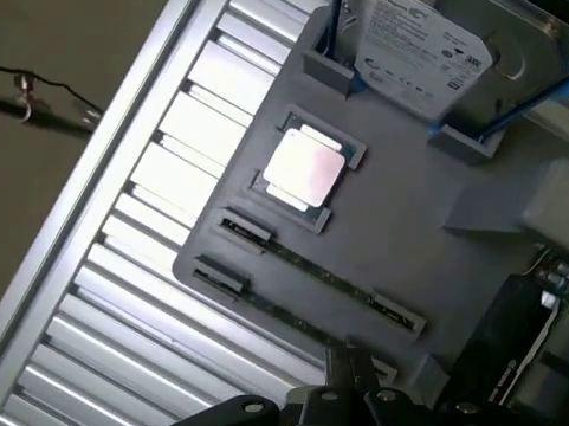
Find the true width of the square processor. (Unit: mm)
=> 42 millimeters
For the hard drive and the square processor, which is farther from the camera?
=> I'd go with the square processor.
